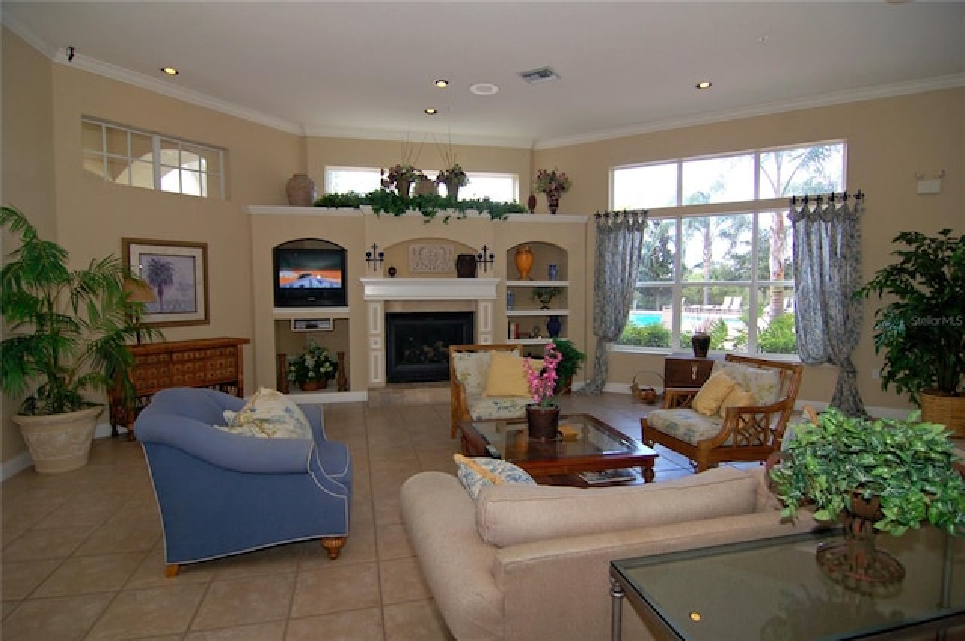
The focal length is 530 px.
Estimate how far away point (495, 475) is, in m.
2.021
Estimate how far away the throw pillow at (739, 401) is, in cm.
382.4
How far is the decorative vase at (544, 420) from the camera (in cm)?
366.8
